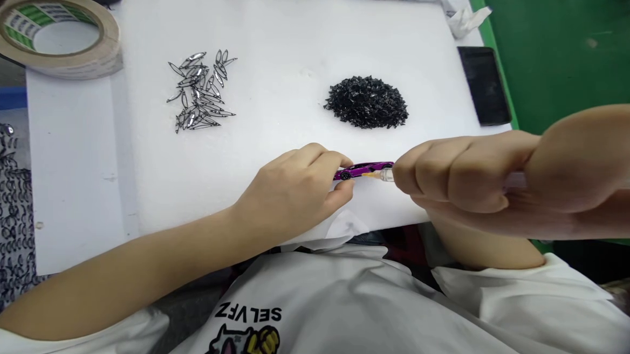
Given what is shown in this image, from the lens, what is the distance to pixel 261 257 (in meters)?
0.237

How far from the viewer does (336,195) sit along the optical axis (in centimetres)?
14.6

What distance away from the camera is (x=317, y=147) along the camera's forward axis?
143mm

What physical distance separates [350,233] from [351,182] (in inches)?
3.18

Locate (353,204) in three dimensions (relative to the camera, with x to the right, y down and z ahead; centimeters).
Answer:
(4.2, 3.9, 19.7)

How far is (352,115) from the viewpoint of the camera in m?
0.199

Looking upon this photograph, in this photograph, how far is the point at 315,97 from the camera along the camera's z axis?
0.642 ft

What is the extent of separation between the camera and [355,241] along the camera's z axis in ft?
1.146

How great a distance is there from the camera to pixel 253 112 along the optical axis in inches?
6.93

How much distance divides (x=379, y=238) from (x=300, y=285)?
23.0 centimetres

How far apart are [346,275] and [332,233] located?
14.2 cm

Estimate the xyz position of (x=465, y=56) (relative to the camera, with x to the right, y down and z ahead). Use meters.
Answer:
(0.215, -0.230, 0.264)

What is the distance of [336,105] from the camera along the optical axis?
0.197 m

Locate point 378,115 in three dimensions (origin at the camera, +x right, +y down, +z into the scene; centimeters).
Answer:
(7.2, -9.5, 20.4)

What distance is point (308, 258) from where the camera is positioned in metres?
0.243
